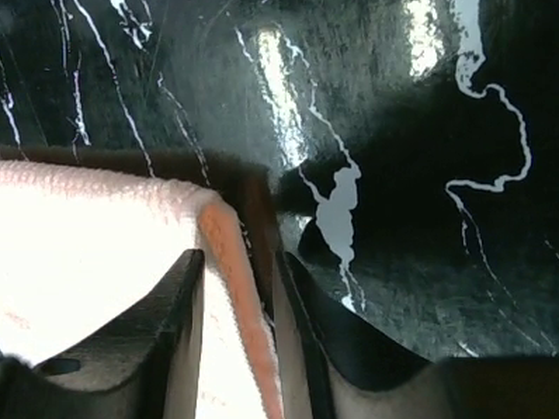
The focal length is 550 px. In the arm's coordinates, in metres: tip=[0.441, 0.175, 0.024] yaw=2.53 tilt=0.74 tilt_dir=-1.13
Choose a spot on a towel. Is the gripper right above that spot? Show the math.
Towel: pixel (52, 246)
Spot straight below the gripper: (266, 237)
Error right in the image ≈ -0.097 m
Error up in the image ≈ -0.039 m
Image right, in the arm's axes = (cos(yaw), sin(yaw)) = (cos(2.53), sin(2.53)) = (-0.819, 0.574)
Image up, in the arm's axes = (-sin(yaw), cos(yaw)) = (-0.574, -0.819)
Move = error right * image right + error up * image up = -0.097 * (-0.819, 0.574) + (-0.039) * (-0.574, -0.819) = (0.102, -0.024) m
New position = tip + move = (0.441, 0.175) + (0.102, -0.024) = (0.543, 0.151) m
Length of the move = sqrt(0.102^2 + (-0.024)^2) = 0.105 m
Lined up (within 0.02 m)? 0.105 >= 0.02, so no
